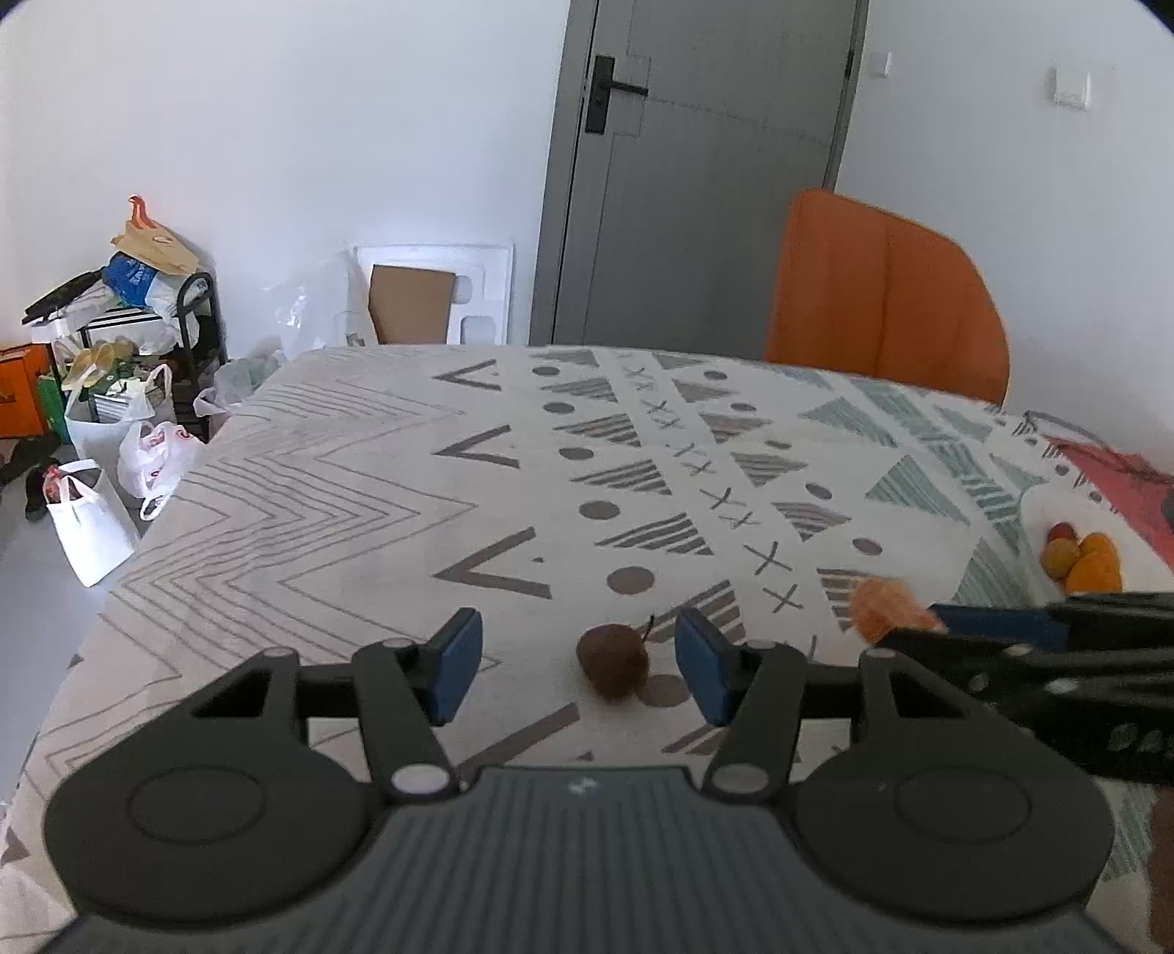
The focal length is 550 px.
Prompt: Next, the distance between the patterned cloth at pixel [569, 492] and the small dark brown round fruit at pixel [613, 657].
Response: 10.5 cm

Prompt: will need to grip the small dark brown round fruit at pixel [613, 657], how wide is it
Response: 2.1 cm

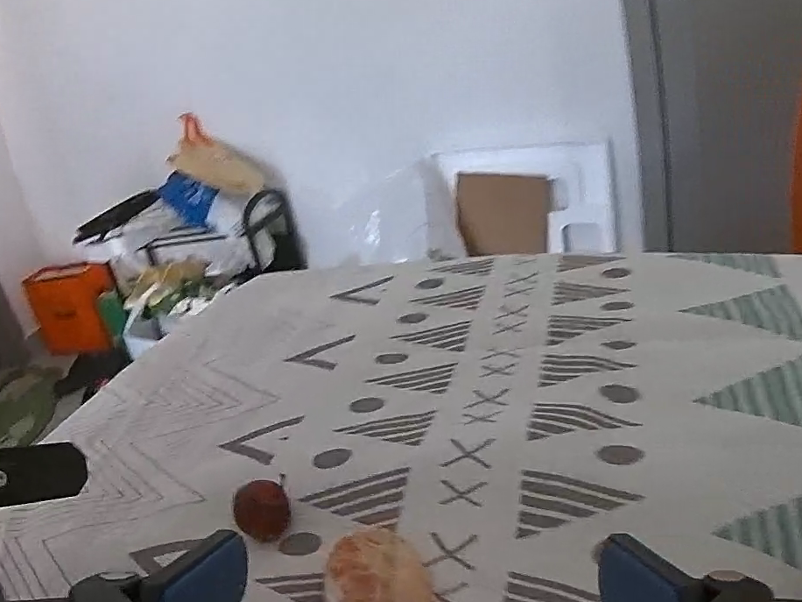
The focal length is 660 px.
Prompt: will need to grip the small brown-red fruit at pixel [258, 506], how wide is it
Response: 2.4 cm

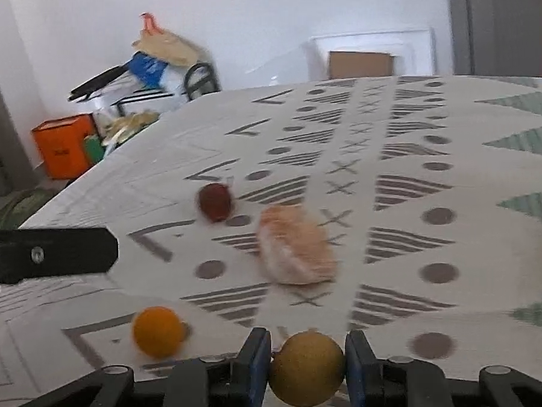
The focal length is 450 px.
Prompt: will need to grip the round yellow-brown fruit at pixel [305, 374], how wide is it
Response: 1.9 cm

